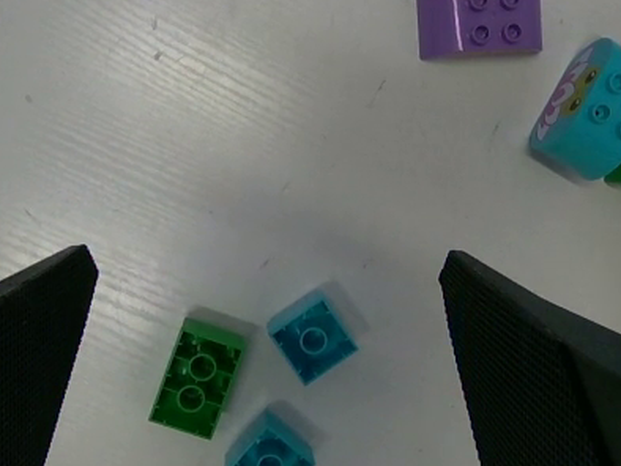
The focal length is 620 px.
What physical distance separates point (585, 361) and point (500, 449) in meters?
0.036

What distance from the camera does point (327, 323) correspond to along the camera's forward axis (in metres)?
0.301

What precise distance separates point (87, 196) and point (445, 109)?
0.182m

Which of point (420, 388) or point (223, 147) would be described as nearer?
point (223, 147)

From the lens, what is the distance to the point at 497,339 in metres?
0.113

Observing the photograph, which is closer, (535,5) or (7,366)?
(7,366)

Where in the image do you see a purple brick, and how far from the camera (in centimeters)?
(479,21), 28.8 centimeters

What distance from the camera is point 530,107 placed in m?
0.315

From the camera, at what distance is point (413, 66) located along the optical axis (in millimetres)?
305

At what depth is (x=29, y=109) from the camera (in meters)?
0.286

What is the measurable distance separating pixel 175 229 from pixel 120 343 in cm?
6.3

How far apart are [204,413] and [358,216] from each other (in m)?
0.121

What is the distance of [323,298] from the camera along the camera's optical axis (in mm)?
297

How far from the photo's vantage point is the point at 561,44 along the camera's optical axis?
1.027ft

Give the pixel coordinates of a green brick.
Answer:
(199, 377)

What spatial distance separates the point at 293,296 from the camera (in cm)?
31.2

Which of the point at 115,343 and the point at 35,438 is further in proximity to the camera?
the point at 115,343

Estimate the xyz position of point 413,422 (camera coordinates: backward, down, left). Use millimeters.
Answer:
(-328, 97, -53)

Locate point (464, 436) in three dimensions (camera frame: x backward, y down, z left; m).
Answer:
(-0.332, 0.106, -0.080)
